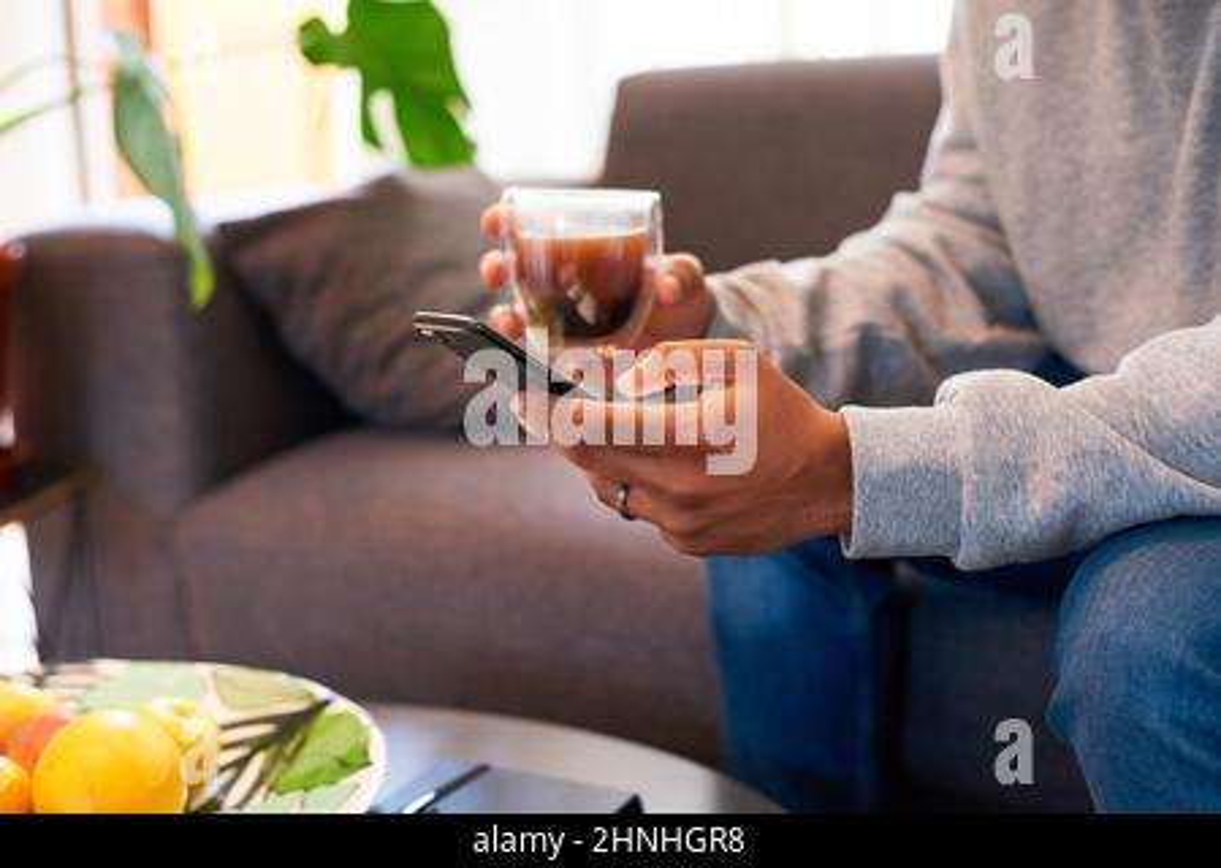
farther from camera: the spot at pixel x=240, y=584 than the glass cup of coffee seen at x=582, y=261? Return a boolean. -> true
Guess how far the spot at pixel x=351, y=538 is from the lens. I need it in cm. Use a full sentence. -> Looking through the camera, the spot at pixel x=351, y=538 is about 204.3 centimeters away.
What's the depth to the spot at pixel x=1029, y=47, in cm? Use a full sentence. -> From the viewpoint of this photo, the spot at pixel x=1029, y=47 is 157.5 centimeters away.
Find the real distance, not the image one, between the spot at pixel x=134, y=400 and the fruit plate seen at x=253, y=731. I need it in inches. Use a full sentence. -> Taking depth into account, the spot at pixel x=134, y=400 and the fruit plate seen at x=253, y=731 are 29.9 inches apart.
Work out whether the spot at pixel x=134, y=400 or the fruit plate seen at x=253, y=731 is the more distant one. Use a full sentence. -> When the spot at pixel x=134, y=400 and the fruit plate seen at x=253, y=731 are compared by camera distance, the farther is the spot at pixel x=134, y=400.
